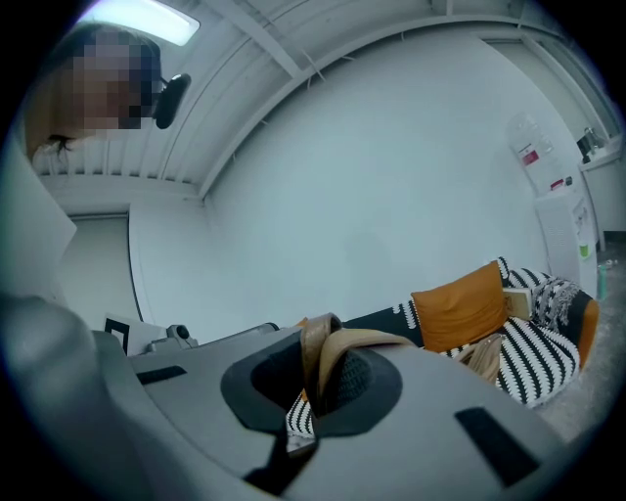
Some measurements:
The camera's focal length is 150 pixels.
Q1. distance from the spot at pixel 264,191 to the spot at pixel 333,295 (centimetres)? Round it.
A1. 116 centimetres

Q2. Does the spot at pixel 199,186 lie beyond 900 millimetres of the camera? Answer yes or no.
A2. Yes

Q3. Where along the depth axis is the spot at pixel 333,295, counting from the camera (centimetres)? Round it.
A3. 112 centimetres

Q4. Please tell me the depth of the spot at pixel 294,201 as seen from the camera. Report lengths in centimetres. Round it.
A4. 122 centimetres

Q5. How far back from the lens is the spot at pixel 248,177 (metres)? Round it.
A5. 1.46 metres

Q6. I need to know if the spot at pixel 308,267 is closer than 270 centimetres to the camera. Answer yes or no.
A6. Yes

